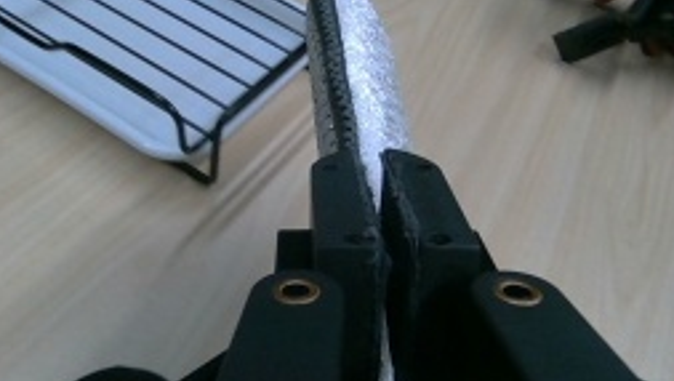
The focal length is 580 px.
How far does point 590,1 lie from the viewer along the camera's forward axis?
47.2cm

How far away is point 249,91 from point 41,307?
11.7 cm

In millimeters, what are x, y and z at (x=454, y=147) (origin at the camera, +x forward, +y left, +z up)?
(320, -64, 24)

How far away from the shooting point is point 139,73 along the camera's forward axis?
0.973 ft

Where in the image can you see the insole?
(358,73)

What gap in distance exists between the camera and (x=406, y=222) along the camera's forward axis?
0.283 feet

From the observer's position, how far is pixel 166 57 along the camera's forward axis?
0.31 meters

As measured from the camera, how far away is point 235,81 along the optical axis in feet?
1.01

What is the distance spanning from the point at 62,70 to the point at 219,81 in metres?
0.08

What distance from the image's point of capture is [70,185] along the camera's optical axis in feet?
0.81

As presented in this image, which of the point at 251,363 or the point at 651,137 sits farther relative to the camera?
the point at 651,137

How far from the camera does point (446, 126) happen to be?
12.98 inches

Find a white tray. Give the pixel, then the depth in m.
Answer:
(6, 6), 0.304 m

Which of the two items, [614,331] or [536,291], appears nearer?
[536,291]

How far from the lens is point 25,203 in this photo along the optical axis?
9.28 inches

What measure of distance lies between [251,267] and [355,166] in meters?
0.15

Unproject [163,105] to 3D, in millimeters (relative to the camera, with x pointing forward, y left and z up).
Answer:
(240, 73, 36)

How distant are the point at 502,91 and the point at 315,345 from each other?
0.33 meters

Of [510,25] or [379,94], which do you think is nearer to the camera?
[379,94]
